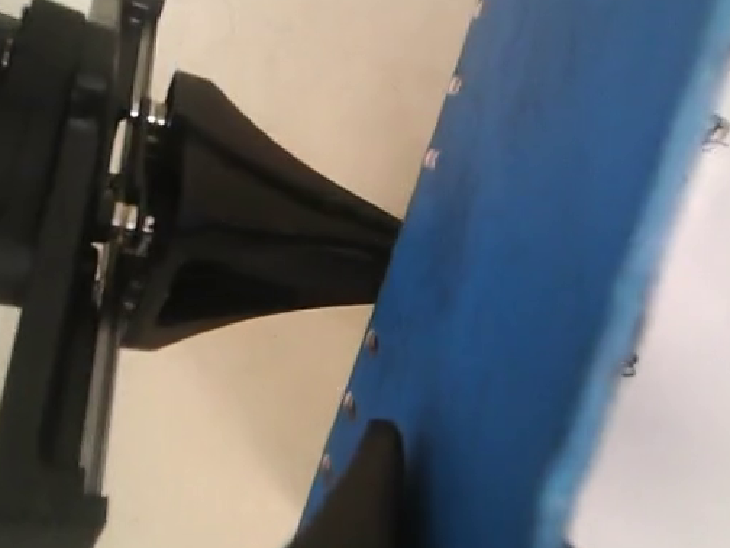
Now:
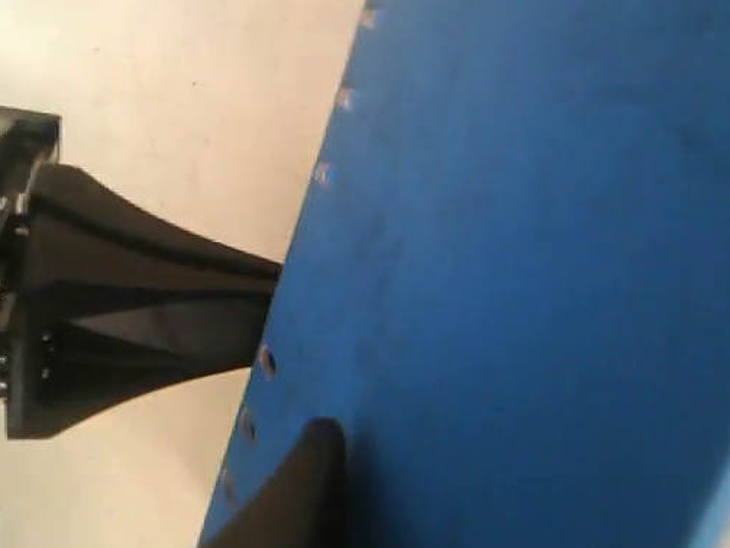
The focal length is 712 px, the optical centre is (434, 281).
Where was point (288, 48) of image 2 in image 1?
out of view
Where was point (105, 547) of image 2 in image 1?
[124, 409]
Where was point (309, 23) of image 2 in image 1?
out of view
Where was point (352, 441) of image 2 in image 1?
on the gripper
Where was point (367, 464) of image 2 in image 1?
on the gripper
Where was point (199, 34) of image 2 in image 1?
out of view
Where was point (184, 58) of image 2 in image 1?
out of view
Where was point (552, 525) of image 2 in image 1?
on the gripper
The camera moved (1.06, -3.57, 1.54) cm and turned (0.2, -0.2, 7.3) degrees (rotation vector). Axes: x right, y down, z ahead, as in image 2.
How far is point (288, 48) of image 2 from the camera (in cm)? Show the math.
In image 1: out of view, so can't triangulate
Depth by eye: about 22.9 cm
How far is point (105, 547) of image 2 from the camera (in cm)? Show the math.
In image 1: (124, 409)
Lens distortion: small
Without the rotation = (124, 409) rotated by (-0.2, 0.2, -7.3) degrees = (146, 450)
Parallax in y = 450 - 547 = -97 px
Pixels from centre = 450 - 281 = 169 px
Depth = (focal length * move down - pixels from centre * move ahead) / parallax = (712 * (-3.57) - 169 * 1.54) / (-97) = (-2541.84 - 260.26) / (-97) = -2802.1 / (-97) = 28.9 cm
